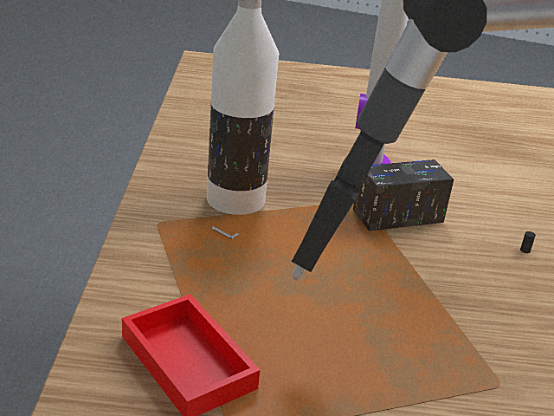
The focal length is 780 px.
The bottle at <241, 113> — depth? Roughly is fine. -> approx. 1051 mm
Which is the far one, the tray at <190, 355> or the cap at <527, 242>? -> the cap
Is the box at <403, 195> less than 3000 mm out from the lens? -> yes
depth of the point at <254, 146>
Roughly is fine. -> approx. 1083 mm
Compute the depth of the point at <75, 210> in camera coordinates. Roughly is fine. -> approx. 2425 mm
What's the depth to the point at <288, 261>? Roughly is fine. -> approx. 1051 mm
Estimate how far from the lens the point at <524, 46> is. Roughly is fine. -> approx. 4103 mm
checking depth order, the point at <222, 37> or the point at <408, 70> nearer the camera? -> the point at <408, 70>
